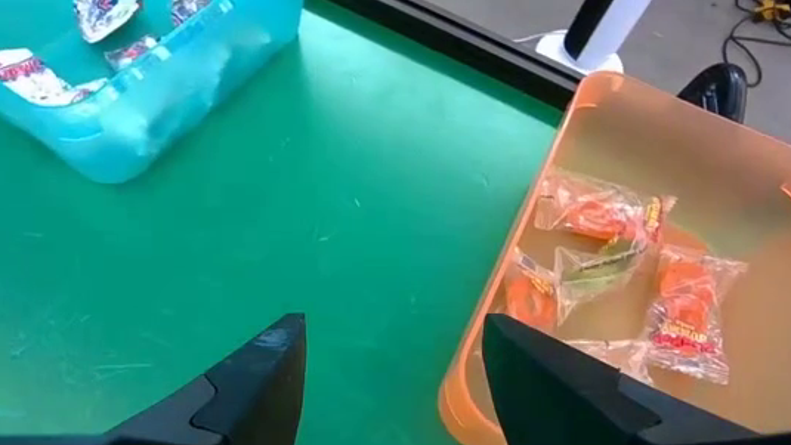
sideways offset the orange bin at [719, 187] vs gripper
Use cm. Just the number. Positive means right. +17.4
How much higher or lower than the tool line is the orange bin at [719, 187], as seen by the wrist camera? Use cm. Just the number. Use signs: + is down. -0.4
